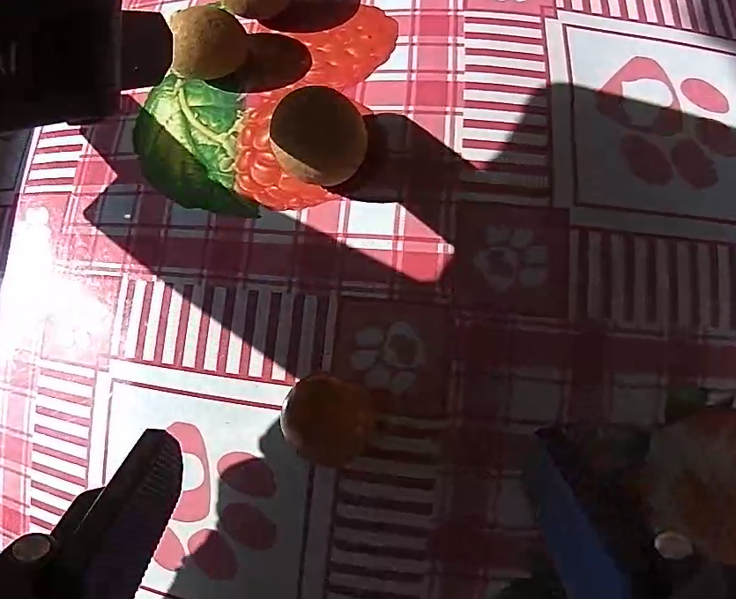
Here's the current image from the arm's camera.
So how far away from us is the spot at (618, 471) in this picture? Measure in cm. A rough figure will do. About 12 cm from the camera.
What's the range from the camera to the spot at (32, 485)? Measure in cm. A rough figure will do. Approximately 15 cm.
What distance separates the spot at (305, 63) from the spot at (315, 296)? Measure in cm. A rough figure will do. Close to 7 cm.
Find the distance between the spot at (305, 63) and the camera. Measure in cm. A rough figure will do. Approximately 16 cm.
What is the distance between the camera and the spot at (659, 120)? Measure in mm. Somewhere near 138 mm.
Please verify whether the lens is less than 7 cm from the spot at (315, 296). nope
